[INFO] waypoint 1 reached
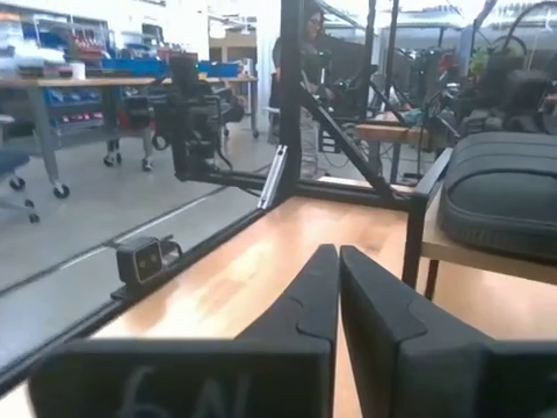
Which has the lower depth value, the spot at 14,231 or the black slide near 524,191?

the black slide near 524,191

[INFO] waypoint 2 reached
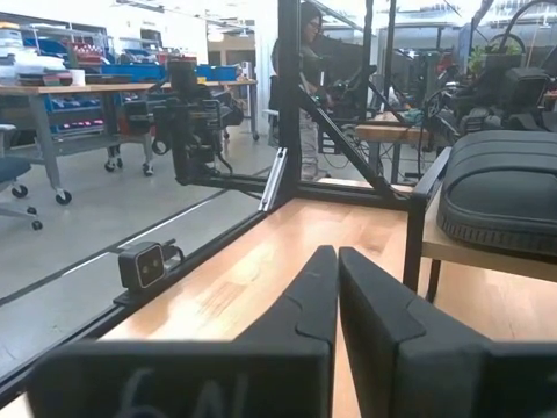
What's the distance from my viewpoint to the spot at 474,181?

around 23.9 centimetres

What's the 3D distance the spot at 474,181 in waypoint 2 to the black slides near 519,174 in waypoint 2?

around 2.6 centimetres

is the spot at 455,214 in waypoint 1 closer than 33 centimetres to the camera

yes

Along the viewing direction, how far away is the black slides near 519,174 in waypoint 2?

around 22.9 centimetres

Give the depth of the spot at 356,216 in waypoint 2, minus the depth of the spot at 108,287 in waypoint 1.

-132.2 centimetres

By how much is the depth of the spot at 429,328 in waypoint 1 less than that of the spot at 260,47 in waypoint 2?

435.6 centimetres

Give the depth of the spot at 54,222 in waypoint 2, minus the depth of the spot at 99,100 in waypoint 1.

-102.1 centimetres

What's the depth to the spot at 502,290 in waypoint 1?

around 45.5 centimetres

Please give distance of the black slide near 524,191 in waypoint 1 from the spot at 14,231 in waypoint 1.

around 314.7 centimetres

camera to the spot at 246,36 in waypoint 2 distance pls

around 446.7 centimetres

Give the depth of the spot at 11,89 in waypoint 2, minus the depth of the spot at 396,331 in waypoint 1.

278.1 centimetres

